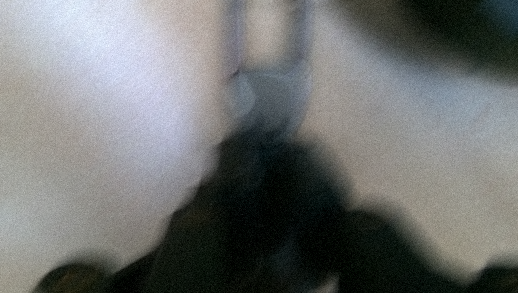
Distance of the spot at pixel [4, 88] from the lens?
10 centimeters.
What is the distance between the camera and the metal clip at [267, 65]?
8 centimeters.
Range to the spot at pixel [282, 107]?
8 centimeters.
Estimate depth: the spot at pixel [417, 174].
11 centimeters.
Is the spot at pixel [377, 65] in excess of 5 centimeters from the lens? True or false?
True.
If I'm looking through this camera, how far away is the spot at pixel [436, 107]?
10 centimeters.
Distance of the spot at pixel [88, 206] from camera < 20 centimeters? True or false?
True.
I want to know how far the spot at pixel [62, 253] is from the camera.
11 centimeters.
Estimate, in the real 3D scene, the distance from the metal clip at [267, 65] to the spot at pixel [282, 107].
1 centimeter.
